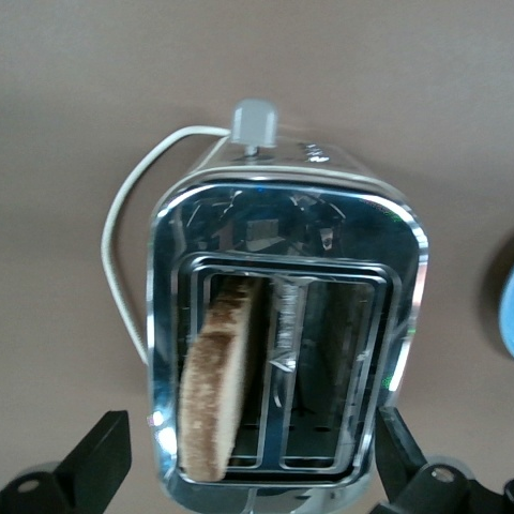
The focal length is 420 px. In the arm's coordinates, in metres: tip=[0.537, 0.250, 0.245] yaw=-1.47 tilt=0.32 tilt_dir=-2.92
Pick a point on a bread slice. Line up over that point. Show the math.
Bread slice: at (220, 363)
Where the gripper would land: (257, 312)
Gap right in the image: about -0.018 m
Gap up in the image: about -0.002 m
Image right, in the arm's axes = (cos(yaw), sin(yaw)) = (cos(-1.47), sin(-1.47)) = (0.101, -0.995)
Image up, in the arm's axes = (-sin(yaw), cos(yaw)) = (0.995, 0.101)
Move = gap right * image right + gap up * image up = -0.018 * (0.101, -0.995) + (-0.002) * (0.995, 0.101) = (-0.004, 0.018) m
Target = tip + move = (0.537, 0.250) + (-0.004, 0.018) = (0.533, 0.268) m
Length of the move = sqrt((-0.004)^2 + 0.018^2) = 0.018 m
Lined up already (within 0.02 m)? 0.018 < 0.02, so yes
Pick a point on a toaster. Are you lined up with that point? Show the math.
Toaster: at (284, 211)
Where the gripper would land: (257, 312)
Gap right in the image: about 0.015 m
Gap up in the image: about 0.064 m
Image right, in the arm's axes = (cos(yaw), sin(yaw)) = (cos(-1.47), sin(-1.47)) = (0.101, -0.995)
Image up, in the arm's axes = (-sin(yaw), cos(yaw)) = (0.995, 0.101)
Move = gap right * image right + gap up * image up = 0.015 * (0.101, -0.995) + 0.064 * (0.995, 0.101) = (0.065, -0.008) m
Target = tip + move = (0.537, 0.250) + (0.065, -0.008) = (0.602, 0.242) m
Length of the move = sqrt(0.065^2 + (-0.008)^2) = 0.065 m
Lined up (within 0.02 m)? 0.065 >= 0.02, so no
